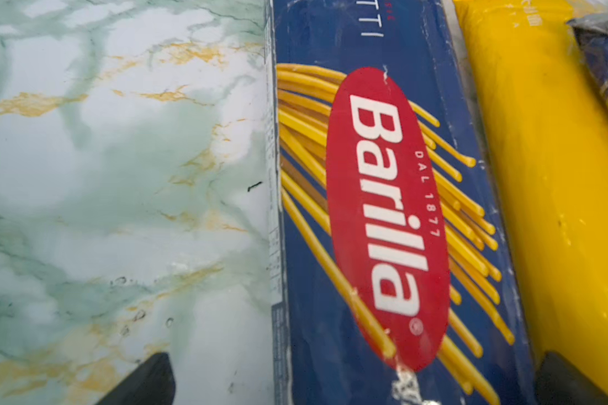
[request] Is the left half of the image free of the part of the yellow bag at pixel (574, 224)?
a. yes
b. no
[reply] a
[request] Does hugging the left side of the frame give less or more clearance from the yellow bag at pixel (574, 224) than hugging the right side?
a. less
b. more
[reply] b
